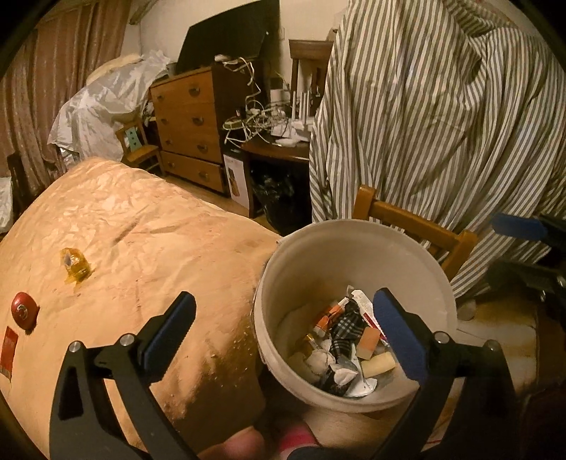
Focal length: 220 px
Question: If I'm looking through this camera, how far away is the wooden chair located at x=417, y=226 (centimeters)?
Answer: Around 35.1 cm.

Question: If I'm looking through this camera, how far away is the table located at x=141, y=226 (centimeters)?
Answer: Around 34.0 cm.

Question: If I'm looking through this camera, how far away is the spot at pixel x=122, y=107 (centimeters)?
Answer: Around 117.4 cm.

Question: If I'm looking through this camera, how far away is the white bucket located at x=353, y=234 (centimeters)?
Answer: Around 31.5 cm.

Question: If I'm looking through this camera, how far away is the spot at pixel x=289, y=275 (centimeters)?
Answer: Around 30.8 cm.

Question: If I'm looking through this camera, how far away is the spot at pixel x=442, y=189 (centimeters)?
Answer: Around 54.7 cm.

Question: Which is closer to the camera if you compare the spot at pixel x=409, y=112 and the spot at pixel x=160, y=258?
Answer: The spot at pixel x=160, y=258 is closer to the camera.

